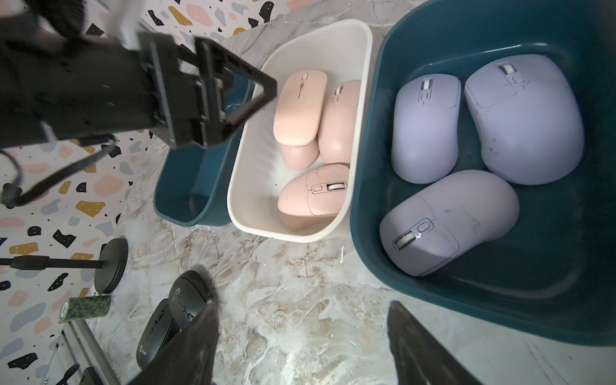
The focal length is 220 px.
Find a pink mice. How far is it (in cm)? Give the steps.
Location: (311, 199)
Edges: (307, 172), (323, 220)
Span in the image = sqrt((323 - 307)**2 + (220 - 172)**2) = 51 px
Real span ~ 5.5 cm
Depth = focal length * real span / span in the image = 220 * 5.5 / 51 = 23.7 cm
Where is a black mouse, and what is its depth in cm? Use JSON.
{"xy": [189, 293], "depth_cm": 31.3}
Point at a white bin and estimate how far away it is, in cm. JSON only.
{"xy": [332, 50], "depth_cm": 28.3}
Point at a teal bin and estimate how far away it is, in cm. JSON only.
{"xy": [533, 281], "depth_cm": 16.0}
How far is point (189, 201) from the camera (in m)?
0.401
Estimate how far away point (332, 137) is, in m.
0.254
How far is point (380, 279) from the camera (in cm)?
15.6
